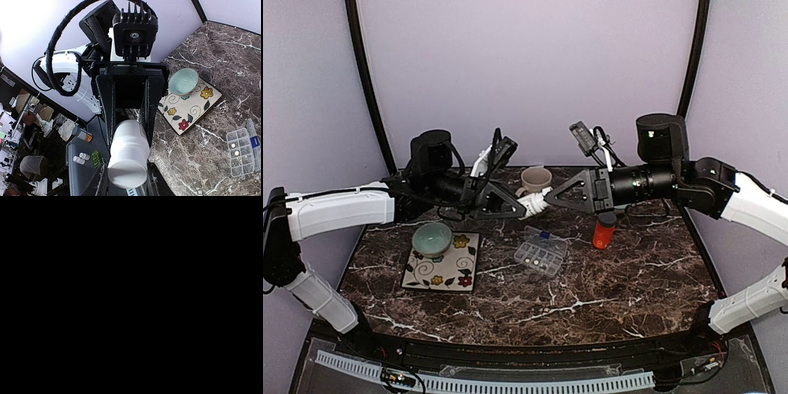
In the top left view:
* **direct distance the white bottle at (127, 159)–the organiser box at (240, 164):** 37.2 centimetres.
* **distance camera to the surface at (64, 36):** 57.4 centimetres.
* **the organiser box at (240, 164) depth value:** 25.5 centimetres.
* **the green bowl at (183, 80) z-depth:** 49.3 centimetres.
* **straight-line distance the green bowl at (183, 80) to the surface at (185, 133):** 19.6 centimetres.
